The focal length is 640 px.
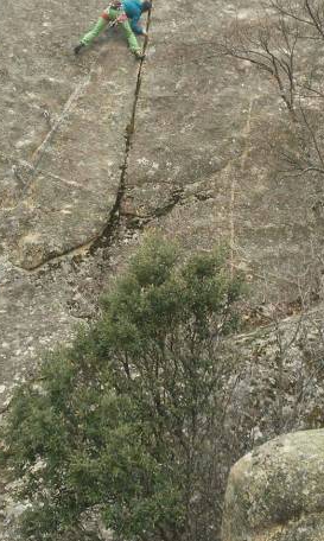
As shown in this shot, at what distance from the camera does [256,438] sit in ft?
28.8

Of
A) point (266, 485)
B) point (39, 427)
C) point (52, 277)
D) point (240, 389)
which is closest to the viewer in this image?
point (266, 485)

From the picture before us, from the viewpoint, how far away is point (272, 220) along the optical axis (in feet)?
45.6

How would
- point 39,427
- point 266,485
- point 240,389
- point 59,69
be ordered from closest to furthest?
point 266,485
point 39,427
point 240,389
point 59,69

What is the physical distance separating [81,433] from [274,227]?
8.00 metres

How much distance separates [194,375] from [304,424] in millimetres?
2024

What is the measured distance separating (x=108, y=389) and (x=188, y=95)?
34.4ft

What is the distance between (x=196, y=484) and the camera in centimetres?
792

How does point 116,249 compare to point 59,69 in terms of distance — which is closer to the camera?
point 116,249

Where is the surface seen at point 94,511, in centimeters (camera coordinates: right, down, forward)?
(-82, 292, 812)

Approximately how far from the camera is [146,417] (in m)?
7.59

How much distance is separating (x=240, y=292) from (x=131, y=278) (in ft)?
4.61

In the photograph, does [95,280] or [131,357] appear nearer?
[131,357]

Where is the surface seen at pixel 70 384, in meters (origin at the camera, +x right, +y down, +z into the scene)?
(-1.01, 1.26, 7.27)

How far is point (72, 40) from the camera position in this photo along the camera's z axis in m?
16.8

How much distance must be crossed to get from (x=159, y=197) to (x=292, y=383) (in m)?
6.26

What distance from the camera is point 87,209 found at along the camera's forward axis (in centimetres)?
1410

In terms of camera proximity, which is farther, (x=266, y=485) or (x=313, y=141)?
(x=313, y=141)

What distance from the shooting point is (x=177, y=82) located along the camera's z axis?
16.2 meters

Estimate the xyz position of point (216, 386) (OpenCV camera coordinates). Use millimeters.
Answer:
(701, 1466, 8301)

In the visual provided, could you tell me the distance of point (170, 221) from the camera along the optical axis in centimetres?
1402

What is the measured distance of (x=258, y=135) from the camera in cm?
1511

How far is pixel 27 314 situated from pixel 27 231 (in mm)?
2081
